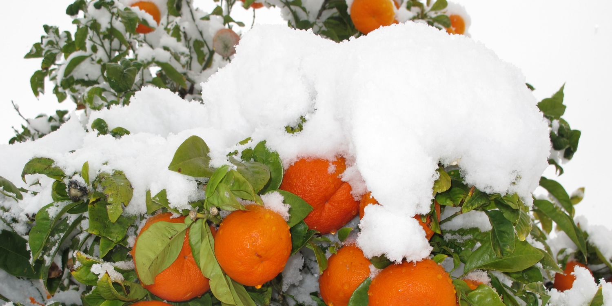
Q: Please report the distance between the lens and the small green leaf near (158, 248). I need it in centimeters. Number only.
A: 35.8
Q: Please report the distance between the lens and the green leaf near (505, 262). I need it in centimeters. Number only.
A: 39.7
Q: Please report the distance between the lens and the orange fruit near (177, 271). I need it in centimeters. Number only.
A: 37.5
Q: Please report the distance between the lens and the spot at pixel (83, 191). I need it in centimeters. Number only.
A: 38.2
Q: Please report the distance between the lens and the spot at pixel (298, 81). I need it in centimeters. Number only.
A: 39.1
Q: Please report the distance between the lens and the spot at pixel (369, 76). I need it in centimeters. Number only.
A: 34.8
